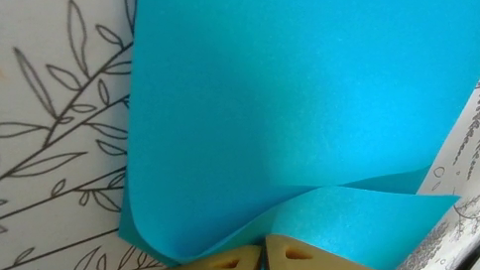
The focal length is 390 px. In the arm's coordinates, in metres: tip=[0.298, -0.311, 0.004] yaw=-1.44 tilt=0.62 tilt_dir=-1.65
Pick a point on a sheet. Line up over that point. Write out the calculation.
Sheet: pixel (333, 41)
Where the gripper would land: (257, 255)
Gap right in the picture ≈ 0.020 m
Gap up in the picture ≈ 0.050 m
Picture right, in the arm's axes = (cos(yaw), sin(yaw)) = (cos(-1.44), sin(-1.44)) = (0.130, -0.991)
Picture up, in the arm's axes = (-sin(yaw), cos(yaw)) = (0.991, 0.130)
Move = gap right × picture right + gap up × picture up = 0.020 × (0.130, -0.991) + 0.050 × (0.991, 0.130) = (0.052, -0.013) m
Goal = tip + move = (0.298, -0.311) + (0.052, -0.013) = (0.350, -0.324) m
Length of the move = √(0.052² + (-0.013)²) = 0.054 m
Lined up before the move (within 0.02 m)? 0.054 ≥ 0.02, so no
